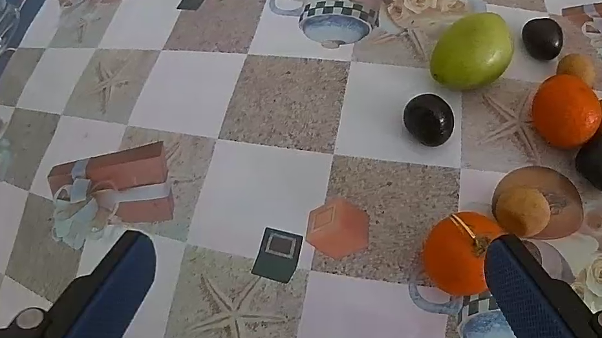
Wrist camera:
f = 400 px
Sweeping your eyes across from the right edge, would the small orange seen at (566, 107) be seen after or before the midpoint?
before
If the green fruit seen at (473, 52) were in the middle of the frame, which direction, left or right, would the camera turn to put the small orange seen at (566, 107) there instead?
right
Suppose the gripper picks items starting from the bottom of the frame and working up. Which of the dark avocado-like fruit seen at (426, 113) or the green fruit seen at (473, 52) does it pick second?
the green fruit
